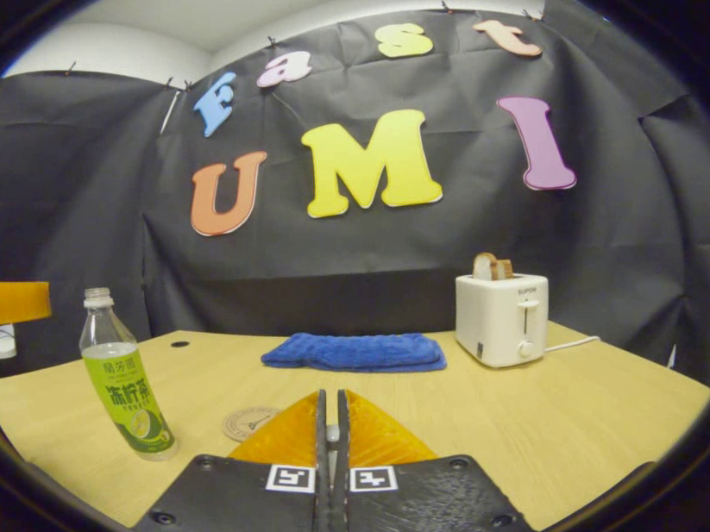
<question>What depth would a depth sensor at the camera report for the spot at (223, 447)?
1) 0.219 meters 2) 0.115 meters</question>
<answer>1</answer>
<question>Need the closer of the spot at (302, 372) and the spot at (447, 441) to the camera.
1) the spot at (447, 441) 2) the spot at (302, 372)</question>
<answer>1</answer>
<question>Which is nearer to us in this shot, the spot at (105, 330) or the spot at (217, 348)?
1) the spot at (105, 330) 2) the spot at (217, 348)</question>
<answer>1</answer>
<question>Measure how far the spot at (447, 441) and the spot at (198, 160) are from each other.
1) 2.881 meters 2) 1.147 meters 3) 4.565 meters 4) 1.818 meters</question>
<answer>2</answer>
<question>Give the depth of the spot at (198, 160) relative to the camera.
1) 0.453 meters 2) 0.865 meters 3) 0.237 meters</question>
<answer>2</answer>
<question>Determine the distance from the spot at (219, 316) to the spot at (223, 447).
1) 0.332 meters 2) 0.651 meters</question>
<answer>2</answer>
